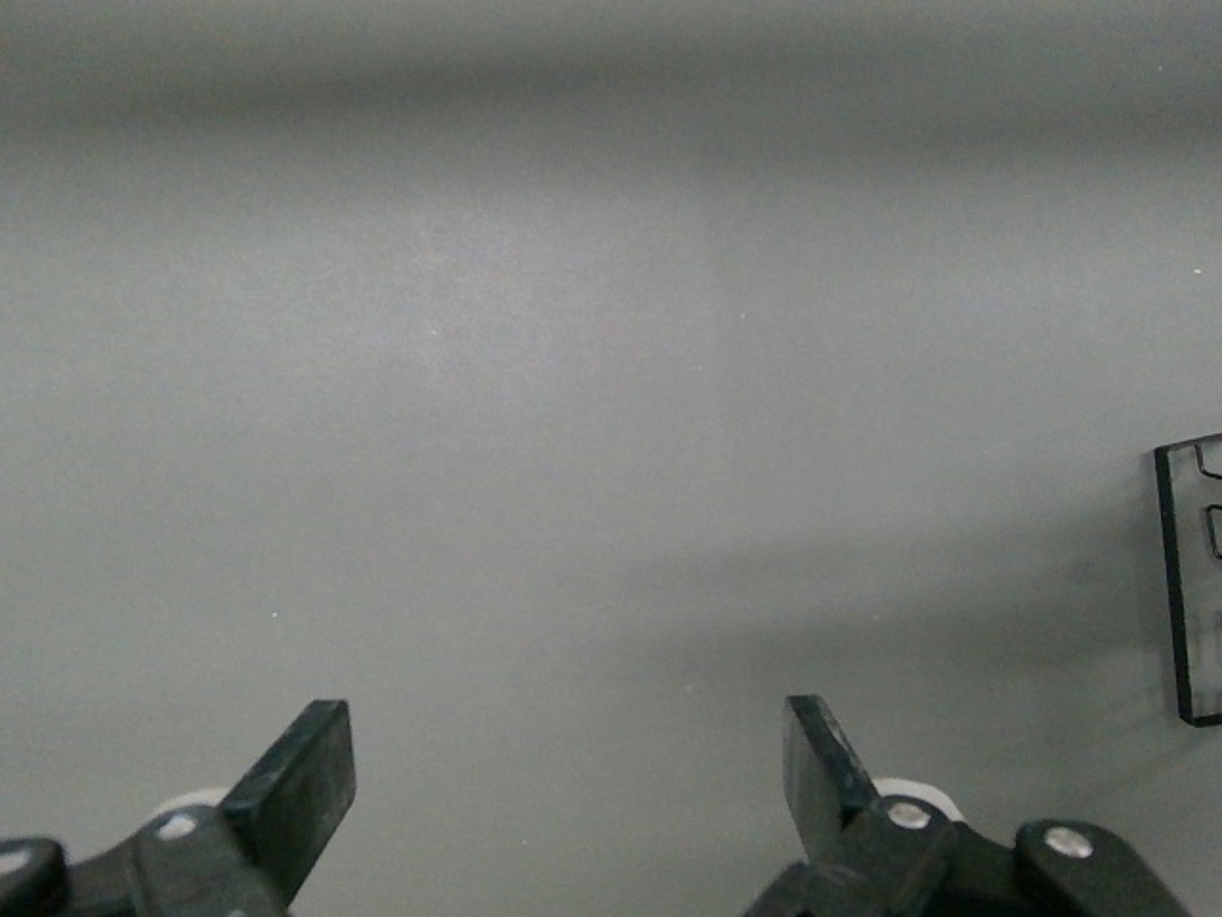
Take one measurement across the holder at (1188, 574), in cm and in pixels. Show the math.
Actual size ~ 22.5 cm
Edge pixels: (1184, 442), (1184, 723)
Size in pixels = 723 - 442 = 281 px
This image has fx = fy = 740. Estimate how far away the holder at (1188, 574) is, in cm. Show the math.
Depth = focal length * actual size / size in pixels = 740 * 22.5 / 281 = 59.3 cm
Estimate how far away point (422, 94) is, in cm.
53.7
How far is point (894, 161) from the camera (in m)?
0.545
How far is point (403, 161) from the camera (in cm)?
54.1
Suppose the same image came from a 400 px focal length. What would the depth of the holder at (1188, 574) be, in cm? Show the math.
Depth = focal length * actual size / size in pixels = 400 * 22.5 / 281 = 32.0 cm
